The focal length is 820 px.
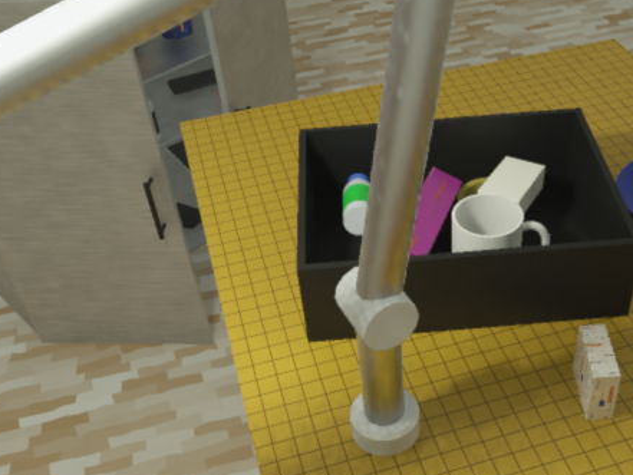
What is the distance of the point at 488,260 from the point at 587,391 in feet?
0.601

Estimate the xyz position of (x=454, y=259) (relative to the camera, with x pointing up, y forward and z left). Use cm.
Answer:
(-2.5, 93.1, -15.8)

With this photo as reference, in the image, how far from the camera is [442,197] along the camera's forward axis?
1080 mm

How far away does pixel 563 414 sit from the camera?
2.916 feet

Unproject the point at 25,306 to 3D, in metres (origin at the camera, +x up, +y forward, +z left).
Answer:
(-0.154, 1.879, 0.640)

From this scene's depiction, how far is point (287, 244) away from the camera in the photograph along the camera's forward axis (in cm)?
116.8

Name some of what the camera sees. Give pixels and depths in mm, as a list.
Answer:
- box [516,181]: 1077 mm
- bottle [355,203]: 1079 mm

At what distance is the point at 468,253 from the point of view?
93.3cm

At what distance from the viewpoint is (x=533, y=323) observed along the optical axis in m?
0.999

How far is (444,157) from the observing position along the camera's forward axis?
119.1cm

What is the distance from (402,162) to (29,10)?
969 mm

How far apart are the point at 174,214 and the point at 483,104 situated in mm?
644

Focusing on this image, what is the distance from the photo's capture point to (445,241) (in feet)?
3.717

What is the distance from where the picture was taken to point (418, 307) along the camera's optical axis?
3.215ft
